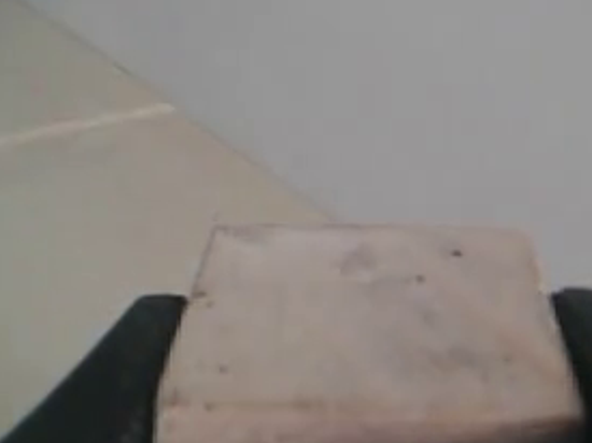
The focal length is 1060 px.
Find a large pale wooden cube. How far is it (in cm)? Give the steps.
Location: (369, 424)
Edges: (158, 430), (580, 430)
Size in pixels = 580 − 158 = 422 px
Physical size ≈ 3.5 cm
Distance from the camera = focal length × physical size / size in pixels = 1060 × 3.5 / 422 = 8.8 cm
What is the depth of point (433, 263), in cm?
11.1
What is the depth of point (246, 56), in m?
0.89
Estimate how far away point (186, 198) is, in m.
0.84
